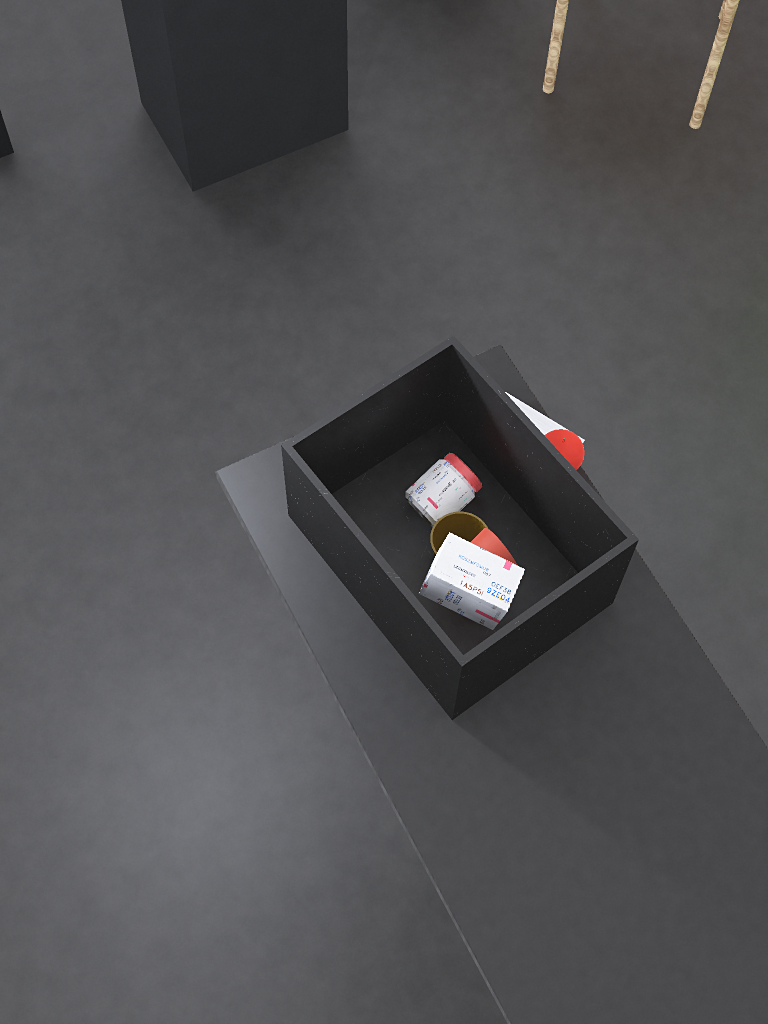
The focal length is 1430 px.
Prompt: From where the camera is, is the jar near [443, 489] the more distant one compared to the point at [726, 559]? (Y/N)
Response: N

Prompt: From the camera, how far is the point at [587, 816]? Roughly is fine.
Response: 196 cm

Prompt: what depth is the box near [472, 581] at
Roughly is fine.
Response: 189 cm

